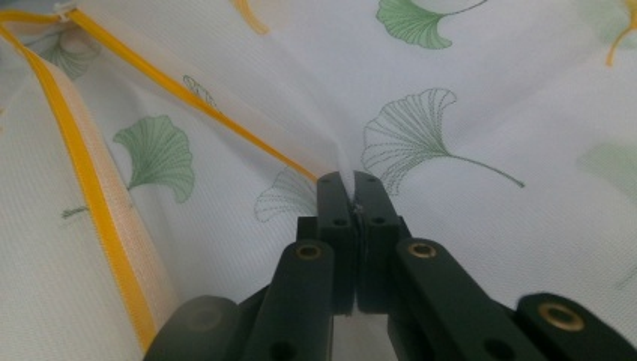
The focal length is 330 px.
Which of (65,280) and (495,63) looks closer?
(65,280)

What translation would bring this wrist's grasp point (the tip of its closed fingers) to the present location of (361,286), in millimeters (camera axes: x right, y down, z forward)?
(2, 19, -33)

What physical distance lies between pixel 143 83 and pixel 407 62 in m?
0.129

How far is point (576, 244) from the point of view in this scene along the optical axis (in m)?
0.111

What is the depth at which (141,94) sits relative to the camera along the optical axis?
156 mm

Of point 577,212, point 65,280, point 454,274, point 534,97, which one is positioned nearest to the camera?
point 454,274

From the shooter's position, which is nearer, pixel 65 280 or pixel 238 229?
pixel 65 280

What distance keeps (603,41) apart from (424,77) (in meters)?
0.090

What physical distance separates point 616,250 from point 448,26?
4.85 inches

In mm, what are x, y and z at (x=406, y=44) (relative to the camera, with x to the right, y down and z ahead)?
(44, -68, 163)

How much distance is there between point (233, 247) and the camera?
11.7cm

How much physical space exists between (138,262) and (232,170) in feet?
0.137

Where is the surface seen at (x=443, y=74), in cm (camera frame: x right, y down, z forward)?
(5.9, -4.9, 15.2)

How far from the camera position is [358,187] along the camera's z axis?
97 millimetres

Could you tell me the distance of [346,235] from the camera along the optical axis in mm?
78

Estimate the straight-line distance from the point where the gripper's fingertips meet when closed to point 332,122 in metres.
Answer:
0.034

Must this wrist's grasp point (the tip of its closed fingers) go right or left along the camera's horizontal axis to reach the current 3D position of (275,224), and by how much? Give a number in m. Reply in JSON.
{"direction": "left", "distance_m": 0.024}

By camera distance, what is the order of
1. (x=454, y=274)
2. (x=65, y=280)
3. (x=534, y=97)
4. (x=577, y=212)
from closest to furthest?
(x=454, y=274)
(x=65, y=280)
(x=577, y=212)
(x=534, y=97)

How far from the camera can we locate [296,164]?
116 millimetres

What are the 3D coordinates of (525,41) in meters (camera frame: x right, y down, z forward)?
(0.102, -0.068, 0.160)

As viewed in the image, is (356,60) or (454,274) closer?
(454,274)

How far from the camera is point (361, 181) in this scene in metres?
0.101

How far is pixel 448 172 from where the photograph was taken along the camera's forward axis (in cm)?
12.8

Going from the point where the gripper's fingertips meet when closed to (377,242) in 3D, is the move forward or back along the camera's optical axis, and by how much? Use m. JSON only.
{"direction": "back", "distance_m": 0.034}

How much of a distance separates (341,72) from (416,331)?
0.123 metres

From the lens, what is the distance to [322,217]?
8.2 cm

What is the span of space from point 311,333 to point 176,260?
0.232 feet
